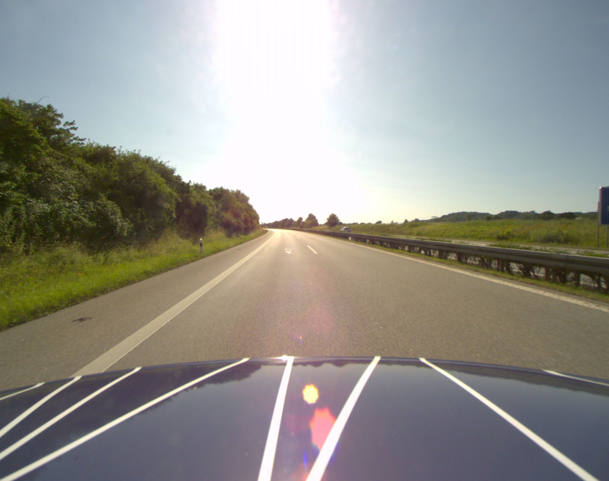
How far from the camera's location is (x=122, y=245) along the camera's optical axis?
1352 cm

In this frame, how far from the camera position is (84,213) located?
37.5 ft

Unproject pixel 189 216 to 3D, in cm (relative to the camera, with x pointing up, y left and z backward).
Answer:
(248, 1164, -2501)

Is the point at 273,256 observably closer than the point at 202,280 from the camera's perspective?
No

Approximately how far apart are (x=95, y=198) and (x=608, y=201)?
3103 cm

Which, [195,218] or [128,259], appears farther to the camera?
[195,218]

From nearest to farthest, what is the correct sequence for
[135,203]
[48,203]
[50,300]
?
[50,300], [48,203], [135,203]

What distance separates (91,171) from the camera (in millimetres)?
14152

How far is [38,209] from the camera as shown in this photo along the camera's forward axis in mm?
9588

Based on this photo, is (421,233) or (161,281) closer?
(161,281)

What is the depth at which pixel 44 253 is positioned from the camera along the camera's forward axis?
9.30m

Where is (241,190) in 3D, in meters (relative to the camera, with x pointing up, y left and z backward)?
(14.13, 18.07, -70.24)

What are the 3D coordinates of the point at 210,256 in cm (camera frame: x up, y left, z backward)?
(-93, 548, -1454)

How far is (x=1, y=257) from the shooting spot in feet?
26.0

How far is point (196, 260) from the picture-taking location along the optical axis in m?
12.5

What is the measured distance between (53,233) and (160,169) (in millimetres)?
13991

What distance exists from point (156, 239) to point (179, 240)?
301 cm

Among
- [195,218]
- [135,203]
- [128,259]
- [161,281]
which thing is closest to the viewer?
[161,281]

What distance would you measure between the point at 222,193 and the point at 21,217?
41566mm

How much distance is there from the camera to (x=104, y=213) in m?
12.3

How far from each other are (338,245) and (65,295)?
17.1m

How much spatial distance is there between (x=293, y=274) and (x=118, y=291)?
5130 mm

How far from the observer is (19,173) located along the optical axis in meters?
8.45
